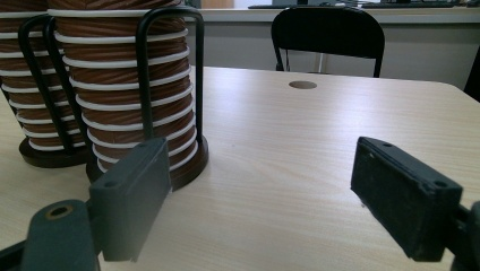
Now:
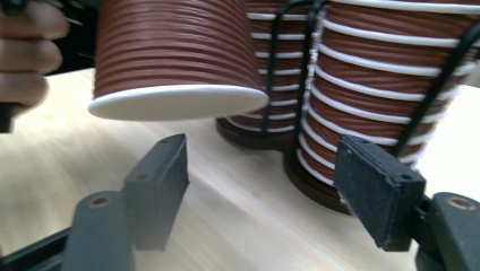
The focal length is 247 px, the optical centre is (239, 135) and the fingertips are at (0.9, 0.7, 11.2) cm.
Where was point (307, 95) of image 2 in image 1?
[79, 107]
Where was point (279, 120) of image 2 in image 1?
[77, 133]
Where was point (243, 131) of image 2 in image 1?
[47, 152]
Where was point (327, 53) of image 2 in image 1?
[73, 64]
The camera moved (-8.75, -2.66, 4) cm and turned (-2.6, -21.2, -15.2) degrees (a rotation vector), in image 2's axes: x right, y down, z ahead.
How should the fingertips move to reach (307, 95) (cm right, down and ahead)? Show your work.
In image 1: (79, 107)
Lens distortion: small
Without the rotation = (79, 107) rotated by (2.6, 21.2, 15.2) degrees = (198, 76)
Disparity in x = 198 - 307 = -109 px
Pixels from centre = 198 - 239 = -41 px
Depth = (focal length * move right - pixels from centre * move ahead) / disparity = (247 * (-8.75) - (-41) * 4) / (-109) = (-2161.25 - (-164)) / (-109) = -1997.25 / (-109) = 18.3 cm
Right of the camera = (x - centre x) * depth / focal length = (307 - 239) * 18.3 / 247 = 5.0 cm
Down from the camera = (y - centre y) * depth / focal length = (95 - 135) * 18.3 / 247 = -3.0 cm
From the fingertips = (right, down, depth) - fingertips = (5.0, -3.0, 18.3) - (0.9, 0.7, 11.2) = (4.1, -3.7, 7.1) cm
Between the fingers? no
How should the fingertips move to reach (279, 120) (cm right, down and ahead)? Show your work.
In image 1: (77, 133)
Lens distortion: small
Without the rotation = (77, 133) rotated by (2.6, 21.2, 15.2) degrees = (191, 97)
Disparity in x = 191 - 279 = -88 px
Pixels from centre = 191 - 239 = -48 px
Depth = (focal length * move right - pixels from centre * move ahead) / disparity = (247 * (-8.75) - (-48) * 4) / (-88) = (-2161.25 - (-192)) / (-88) = -1969.25 / (-88) = 22.4 cm
Right of the camera = (x - centre x) * depth / focal length = (279 - 239) * 22.4 / 247 = 3.6 cm
Down from the camera = (y - centre y) * depth / focal length = (120 - 135) * 22.4 / 247 = -1.4 cm
From the fingertips = (right, down, depth) - fingertips = (3.6, -1.4, 22.4) - (0.9, 0.7, 11.2) = (2.7, -2.1, 11.2) cm
Between the fingers? no
